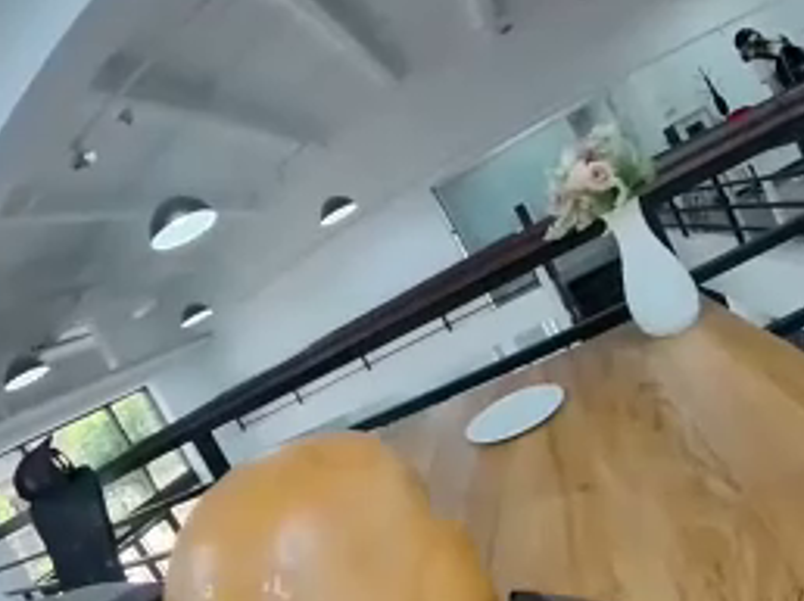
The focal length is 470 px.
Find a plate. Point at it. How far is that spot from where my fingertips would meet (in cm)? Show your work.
Where the fingertips would meet: pixel (307, 589), depth ≈ 10.7 cm
Plate: pixel (515, 412), depth ≈ 67.8 cm
Ahead = object depth − fingertip depth = 67.8 − 10.7 = 57.1 cm
Right of the fingertips ≈ 27.4 cm
Down from the fingertips ≈ 1.4 cm
Distance = √(ahead² + right² + down²) = √(57.1² + 27.4² + 1.4²) = 63.3 cm
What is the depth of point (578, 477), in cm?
44.9
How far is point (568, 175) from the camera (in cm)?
62.0
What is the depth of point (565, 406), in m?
0.619
